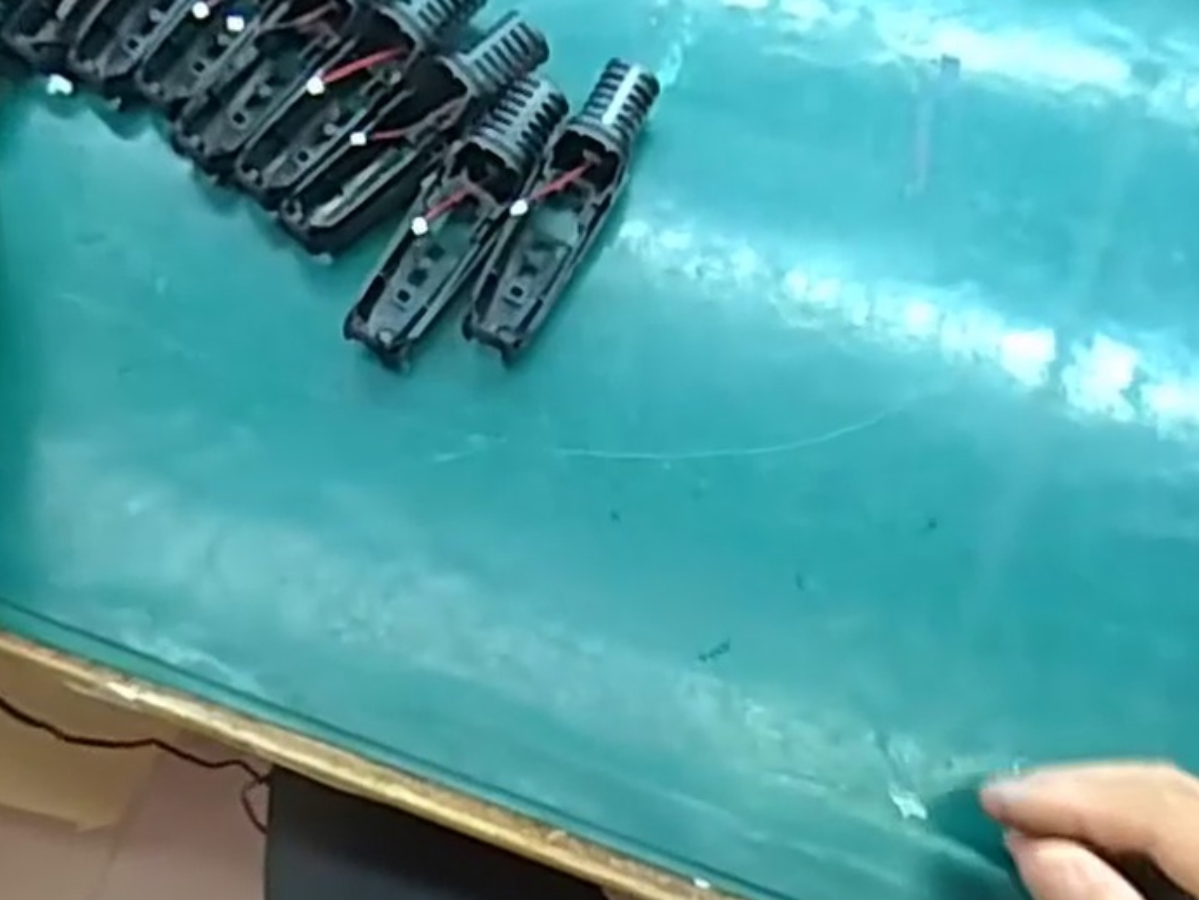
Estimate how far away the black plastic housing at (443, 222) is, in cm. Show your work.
Endpoints: (535, 76), (377, 356)
Physical size: about 12.2 cm
Size in pixels = sqrt((535 - 377)^2 + (356 - 76)^2) = 322 px
Focal length: about 1190 px
Depth = focal length * physical size / size in pixels = 1190 * 12.2 / 322 = 45.1 cm
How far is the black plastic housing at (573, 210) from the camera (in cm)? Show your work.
Endpoints: (631, 62), (492, 347)
Physical size: about 12.0 cm
Size in pixels = sqrt((631 - 492)^2 + (347 - 62)^2) = 317 px
Depth = focal length * physical size / size in pixels = 1190 * 12.0 / 317 = 45.0 cm
